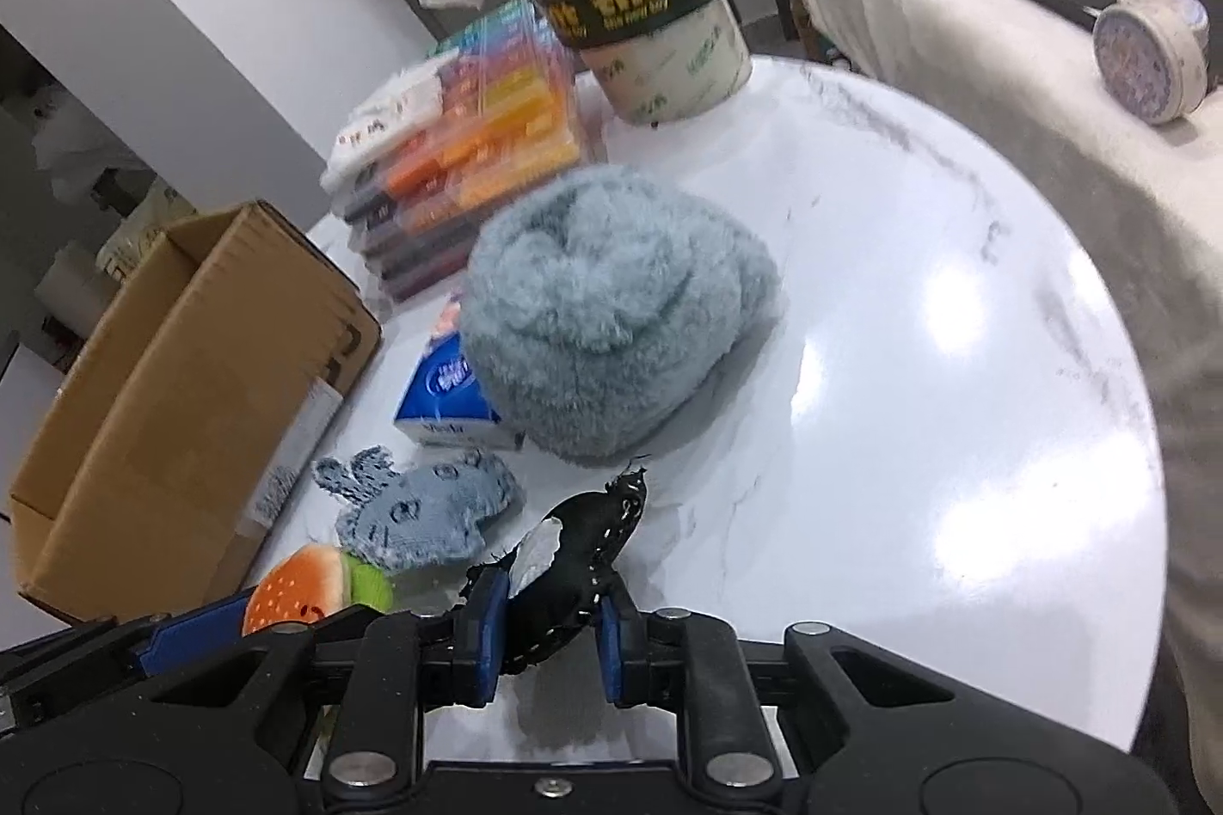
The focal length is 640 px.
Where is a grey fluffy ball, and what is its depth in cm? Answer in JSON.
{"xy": [609, 287], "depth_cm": 15.8}
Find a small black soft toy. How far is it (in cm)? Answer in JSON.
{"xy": [561, 574], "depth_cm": 13.2}
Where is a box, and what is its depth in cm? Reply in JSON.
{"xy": [179, 434], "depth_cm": 23.3}
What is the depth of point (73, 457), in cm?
31.3
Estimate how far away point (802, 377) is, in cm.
19.0
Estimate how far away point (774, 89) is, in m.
0.276
